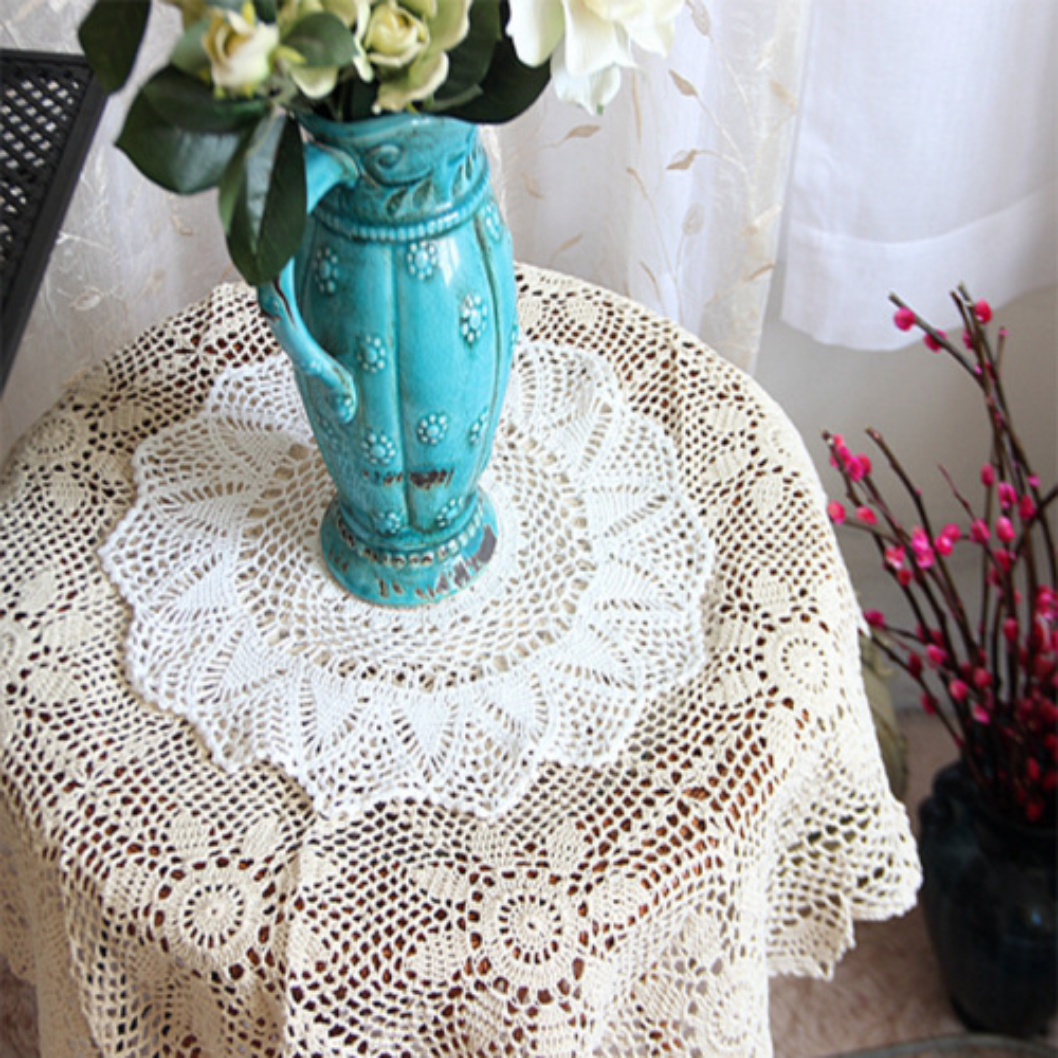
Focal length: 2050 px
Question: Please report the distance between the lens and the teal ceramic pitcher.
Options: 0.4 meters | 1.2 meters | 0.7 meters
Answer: 1.2 meters

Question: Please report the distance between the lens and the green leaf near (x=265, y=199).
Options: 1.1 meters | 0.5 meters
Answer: 1.1 meters

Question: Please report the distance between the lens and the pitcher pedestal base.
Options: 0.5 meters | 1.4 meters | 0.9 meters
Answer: 1.4 meters

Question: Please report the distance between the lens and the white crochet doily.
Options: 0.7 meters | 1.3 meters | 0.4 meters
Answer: 1.3 meters

